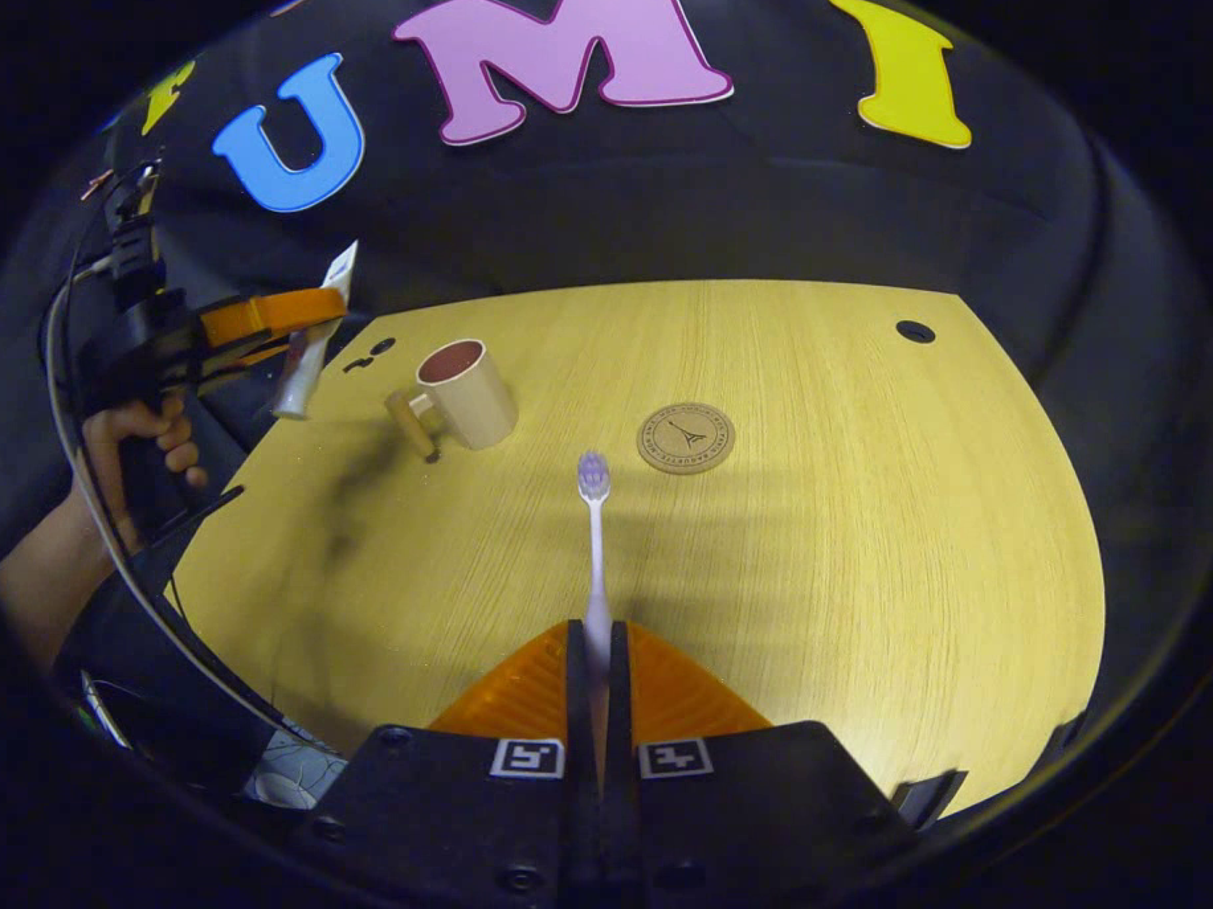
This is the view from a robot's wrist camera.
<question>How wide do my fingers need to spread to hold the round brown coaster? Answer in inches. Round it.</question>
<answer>4</answer>
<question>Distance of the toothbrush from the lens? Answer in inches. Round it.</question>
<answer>7</answer>
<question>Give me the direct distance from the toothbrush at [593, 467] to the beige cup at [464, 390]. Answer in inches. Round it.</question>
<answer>10</answer>
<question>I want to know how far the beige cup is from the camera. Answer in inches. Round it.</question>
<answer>16</answer>
